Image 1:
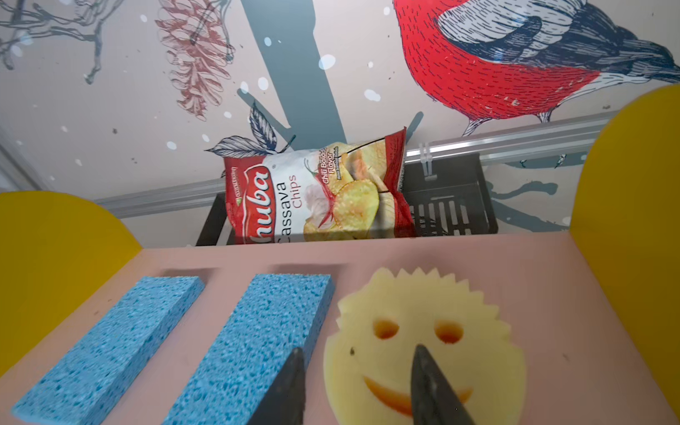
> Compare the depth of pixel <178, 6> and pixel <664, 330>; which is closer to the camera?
Pixel <664, 330>.
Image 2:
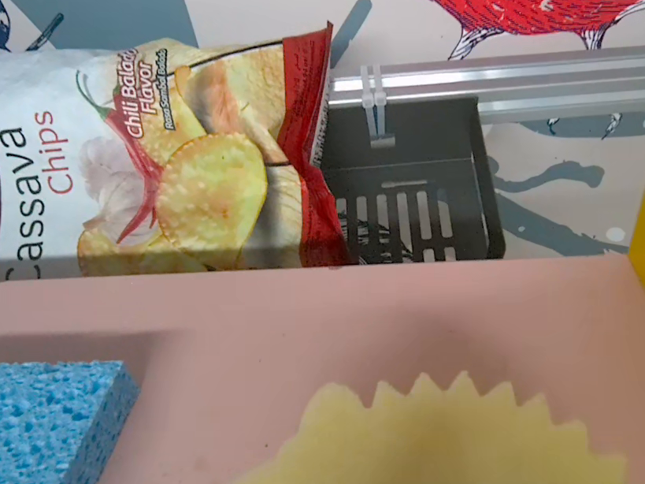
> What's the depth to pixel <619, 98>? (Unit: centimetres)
Approx. 33.3 centimetres.
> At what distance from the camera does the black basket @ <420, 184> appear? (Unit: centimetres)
Approx. 36.3 centimetres.
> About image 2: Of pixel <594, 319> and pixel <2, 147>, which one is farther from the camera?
Pixel <2, 147>.
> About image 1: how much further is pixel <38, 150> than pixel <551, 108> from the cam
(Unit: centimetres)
Approx. 21.1 centimetres.
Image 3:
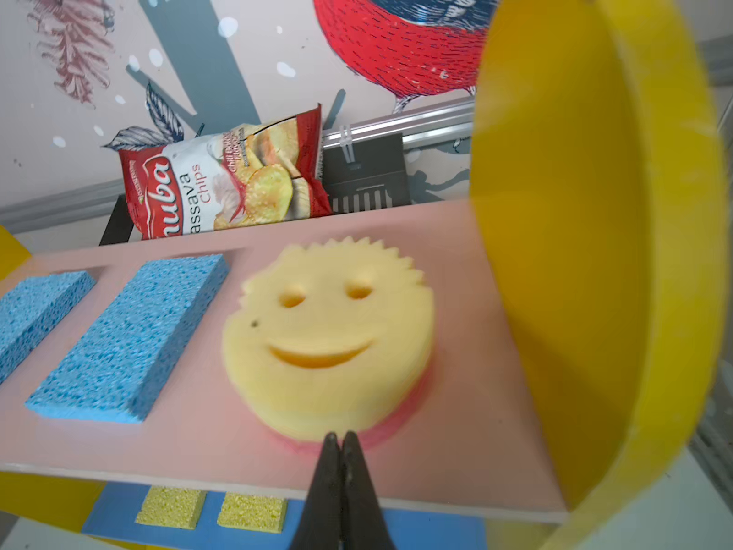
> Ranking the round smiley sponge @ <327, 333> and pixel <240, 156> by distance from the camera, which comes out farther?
Pixel <240, 156>.
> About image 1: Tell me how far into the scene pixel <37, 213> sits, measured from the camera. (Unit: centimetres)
Approx. 30.3 centimetres.
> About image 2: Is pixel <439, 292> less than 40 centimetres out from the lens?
Yes.
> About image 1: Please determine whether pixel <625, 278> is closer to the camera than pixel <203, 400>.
Yes.
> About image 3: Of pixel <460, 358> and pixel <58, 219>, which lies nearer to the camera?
Pixel <460, 358>.
